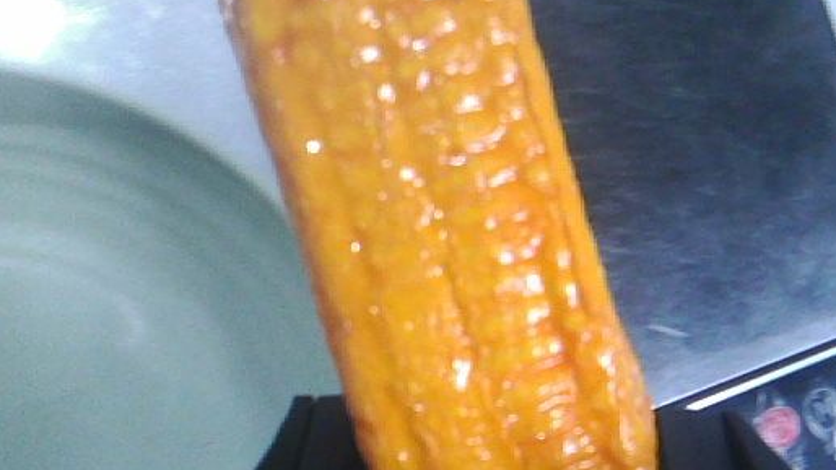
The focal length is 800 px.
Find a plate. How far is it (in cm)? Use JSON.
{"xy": [158, 329], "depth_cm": 19.5}
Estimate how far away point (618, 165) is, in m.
0.20
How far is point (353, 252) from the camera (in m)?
0.09
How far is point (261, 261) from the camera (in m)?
0.19
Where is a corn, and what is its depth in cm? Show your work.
Position in the image: (498, 399)
Opposite edges: (317, 303), (586, 219)
Size in the image = √((586 − 317)² + (303 − 219)²) = 282 px
Actual size ≈ 3.3 cm
Depth = focal length × actual size ÷ size in the image = 800 × 3.3 ÷ 282 = 9.4 cm
